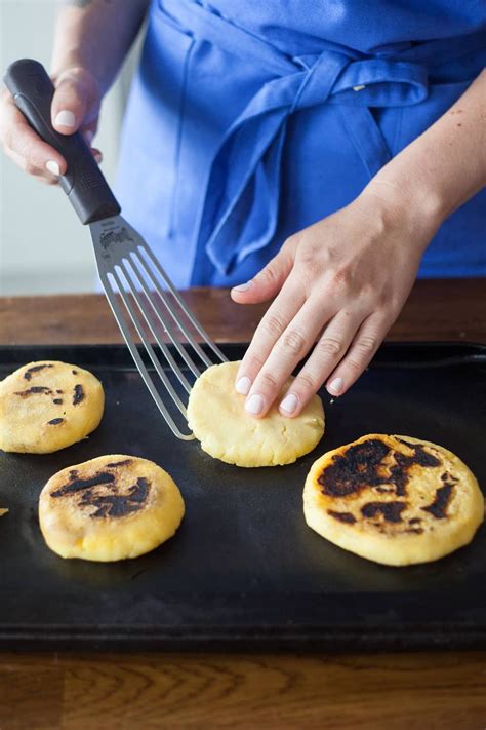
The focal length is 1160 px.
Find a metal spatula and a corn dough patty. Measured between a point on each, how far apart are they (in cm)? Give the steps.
Metal spatula: at (118, 250), depth ≈ 73.1 cm
Corn dough patty: at (394, 499), depth ≈ 63.8 cm
Offset across the image ≈ 21.7 cm
Depth offset = 73.1 - 63.8 = 9.3 cm
Total distance = √(offset across the image² + depth offset²) = √(21.7² + 9.3²) = 23.6 cm
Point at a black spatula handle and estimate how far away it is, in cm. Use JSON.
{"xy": [68, 145], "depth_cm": 73.2}
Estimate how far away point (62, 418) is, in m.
0.703
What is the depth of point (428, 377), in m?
0.751
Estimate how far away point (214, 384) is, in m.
0.710
